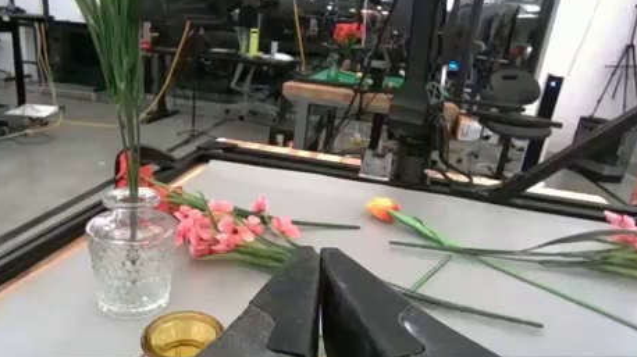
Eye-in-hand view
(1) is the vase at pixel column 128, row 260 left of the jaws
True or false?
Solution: True
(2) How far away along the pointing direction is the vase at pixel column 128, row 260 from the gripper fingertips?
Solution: ~22.1 cm
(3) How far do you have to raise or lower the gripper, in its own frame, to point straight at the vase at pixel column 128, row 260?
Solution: 11.8 cm down
